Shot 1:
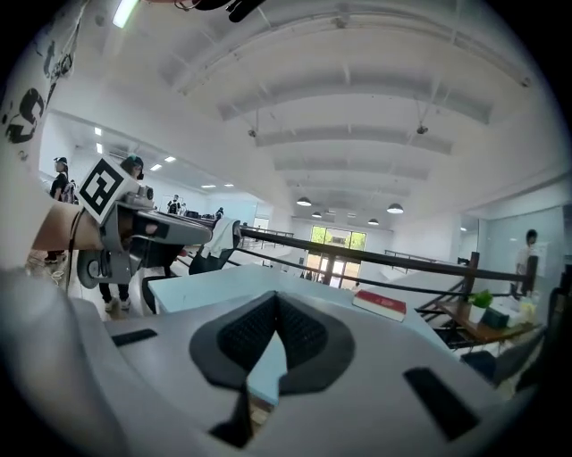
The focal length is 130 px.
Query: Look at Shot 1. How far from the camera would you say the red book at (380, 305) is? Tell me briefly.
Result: 1.8 ft or so.
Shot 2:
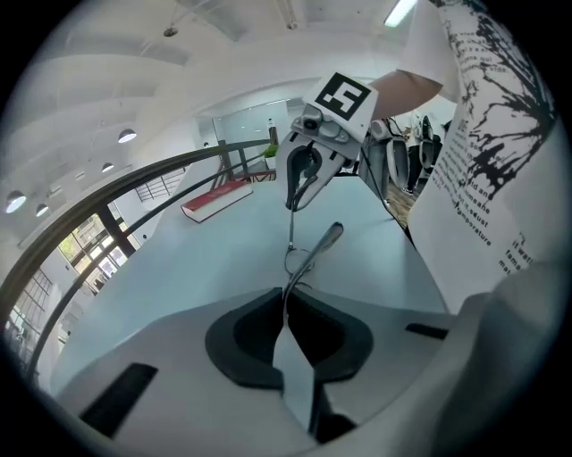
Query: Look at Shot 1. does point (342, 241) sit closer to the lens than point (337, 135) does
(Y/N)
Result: N.
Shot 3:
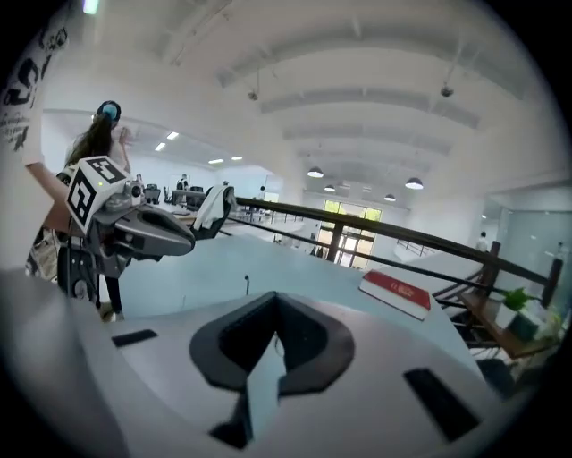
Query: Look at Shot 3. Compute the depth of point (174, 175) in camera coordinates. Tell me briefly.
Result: Roughly 14.2 ft.
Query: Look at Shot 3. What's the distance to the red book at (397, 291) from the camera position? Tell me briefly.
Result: Depth: 1.3 ft.
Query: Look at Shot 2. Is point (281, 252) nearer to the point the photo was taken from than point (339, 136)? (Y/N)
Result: N.
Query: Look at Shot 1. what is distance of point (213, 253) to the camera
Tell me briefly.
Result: 3.7 ft or so.
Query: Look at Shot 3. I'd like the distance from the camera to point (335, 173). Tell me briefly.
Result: 19.9 ft from the camera.
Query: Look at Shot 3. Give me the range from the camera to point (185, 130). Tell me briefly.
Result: Estimated at 6.6 ft.
